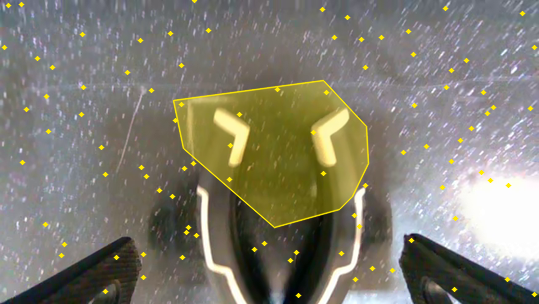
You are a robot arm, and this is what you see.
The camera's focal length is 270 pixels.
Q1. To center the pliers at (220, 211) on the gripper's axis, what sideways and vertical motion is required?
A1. Left 14 mm, up 18 mm.

